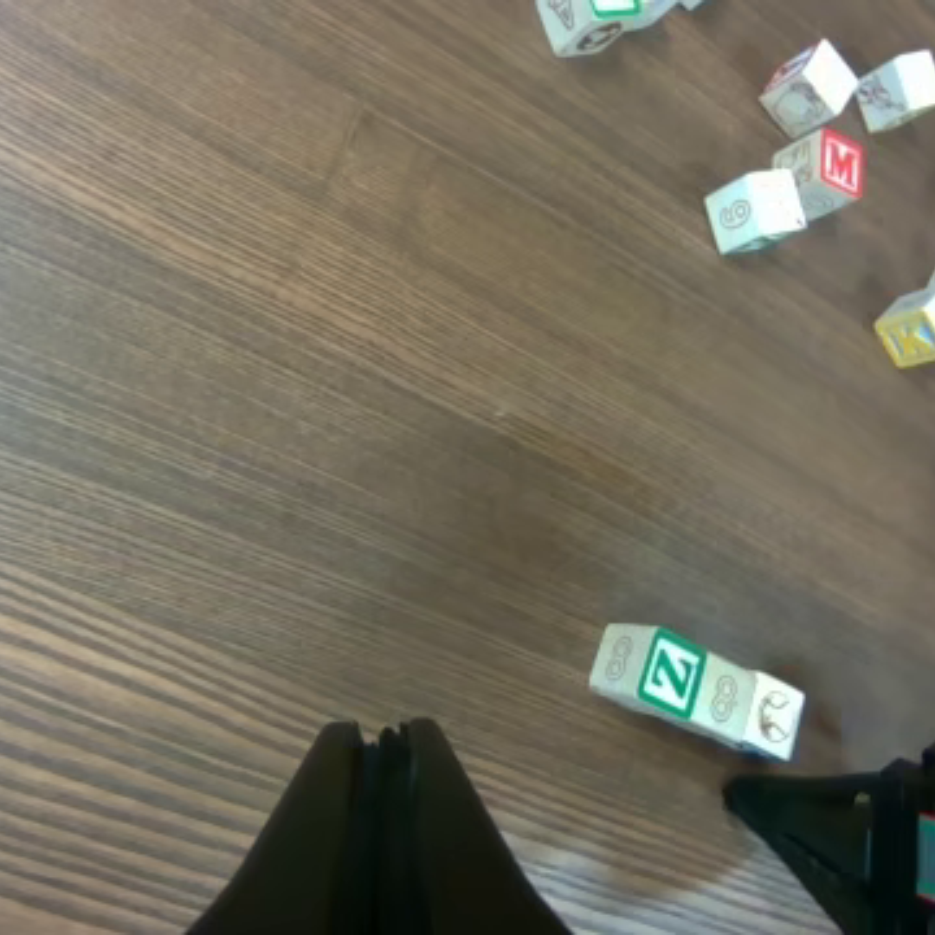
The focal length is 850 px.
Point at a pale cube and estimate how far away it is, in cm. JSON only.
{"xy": [899, 89], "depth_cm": 44.9}
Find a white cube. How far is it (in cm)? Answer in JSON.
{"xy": [809, 92], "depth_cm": 42.0}
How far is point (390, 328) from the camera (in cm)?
33.5
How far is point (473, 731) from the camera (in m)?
0.328
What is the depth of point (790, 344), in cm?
42.6
